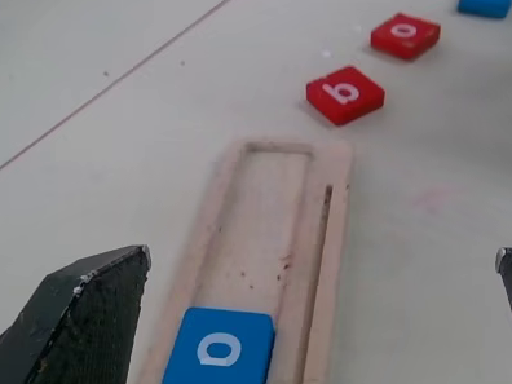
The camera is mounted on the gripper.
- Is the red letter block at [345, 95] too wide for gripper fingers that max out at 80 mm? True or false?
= false
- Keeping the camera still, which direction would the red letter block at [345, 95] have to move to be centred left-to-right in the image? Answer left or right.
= left
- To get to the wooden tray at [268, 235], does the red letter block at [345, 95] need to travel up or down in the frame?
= down
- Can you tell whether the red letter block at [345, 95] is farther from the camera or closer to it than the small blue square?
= farther
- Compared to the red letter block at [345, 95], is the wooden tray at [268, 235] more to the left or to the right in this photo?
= left
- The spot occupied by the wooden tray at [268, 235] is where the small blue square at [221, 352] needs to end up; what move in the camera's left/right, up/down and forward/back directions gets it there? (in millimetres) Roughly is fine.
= right: 14, up: 36, forward: 39
